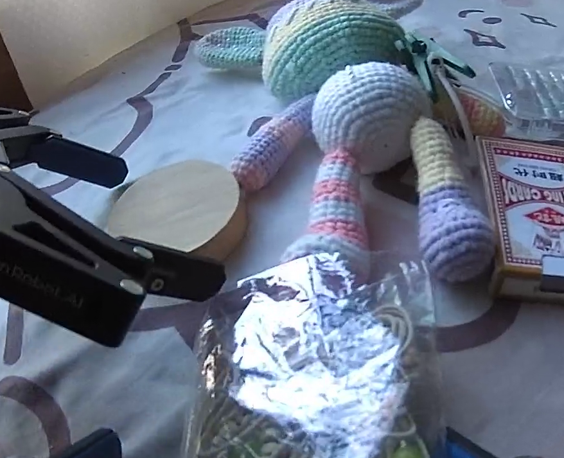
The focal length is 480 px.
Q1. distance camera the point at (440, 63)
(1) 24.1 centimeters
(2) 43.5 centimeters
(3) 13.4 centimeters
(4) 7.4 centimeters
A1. 1

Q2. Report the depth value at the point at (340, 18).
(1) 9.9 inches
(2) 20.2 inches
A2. 1

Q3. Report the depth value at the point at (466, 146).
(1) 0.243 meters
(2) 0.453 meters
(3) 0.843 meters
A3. 1

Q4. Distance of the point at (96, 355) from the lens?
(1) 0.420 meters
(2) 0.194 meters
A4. 2

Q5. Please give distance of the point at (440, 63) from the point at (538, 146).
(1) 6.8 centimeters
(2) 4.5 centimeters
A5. 1

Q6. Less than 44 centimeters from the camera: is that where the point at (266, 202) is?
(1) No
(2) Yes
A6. 2

